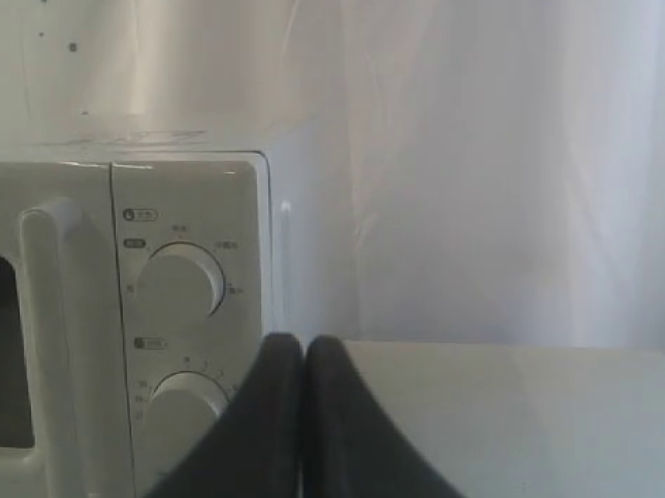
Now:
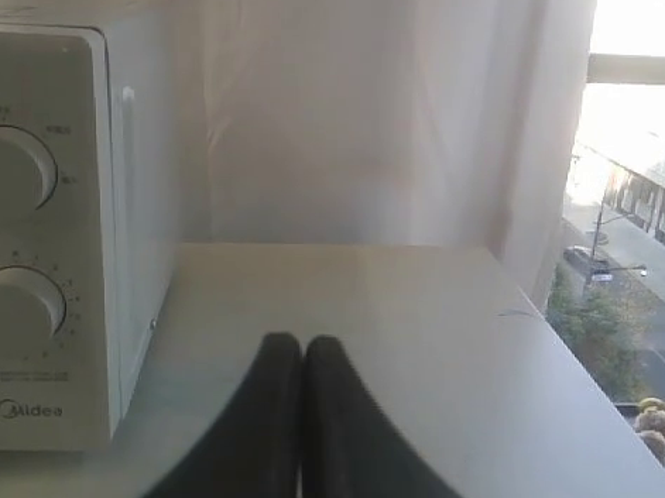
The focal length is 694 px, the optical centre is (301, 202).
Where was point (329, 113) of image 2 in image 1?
[479, 209]
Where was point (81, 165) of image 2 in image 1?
[246, 277]
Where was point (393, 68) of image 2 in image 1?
[544, 162]
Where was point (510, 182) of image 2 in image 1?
out of view
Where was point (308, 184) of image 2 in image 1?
[459, 281]
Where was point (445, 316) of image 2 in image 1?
[618, 429]
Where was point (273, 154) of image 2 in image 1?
[421, 251]
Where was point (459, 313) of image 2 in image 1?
[634, 426]
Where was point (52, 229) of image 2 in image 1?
[220, 336]
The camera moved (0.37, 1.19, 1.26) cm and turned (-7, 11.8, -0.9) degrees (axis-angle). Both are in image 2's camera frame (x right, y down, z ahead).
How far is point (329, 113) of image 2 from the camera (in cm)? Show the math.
Match in image 1: (479, 209)
Lens distortion: small
Corrected for the turn = (479, 209) rotated by (7, -11.8, 0.9) degrees = (333, 126)
Parallax in y = 126 − 113 = 13 px
Pixels from centre = 126 − 202 = -76 px
Depth = (focal length × move down − pixels from centre × move ahead) ÷ parallax = (694 × 1.19 − (-76) × 1.26) ÷ 13 = (825.86 − (-95.76)) ÷ 13 = 921.62 ÷ 13 = 70.9 cm
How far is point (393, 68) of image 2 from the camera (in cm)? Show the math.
Match in image 1: (544, 162)
Lens distortion: small
Corrected for the turn = (544, 162) rotated by (7, -11.8, 0.9) degrees = (396, 82)
Parallax in y = 82 − 68 = 14 px
Pixels from centre = 82 − 202 = -120 px
Depth = (focal length × move down − pixels from centre × move ahead) ÷ parallax = (694 × 1.19 − (-120) × 1.26) ÷ 14 = (825.86 − (-151.2)) ÷ 14 = 977.06 ÷ 14 = 69.8 cm
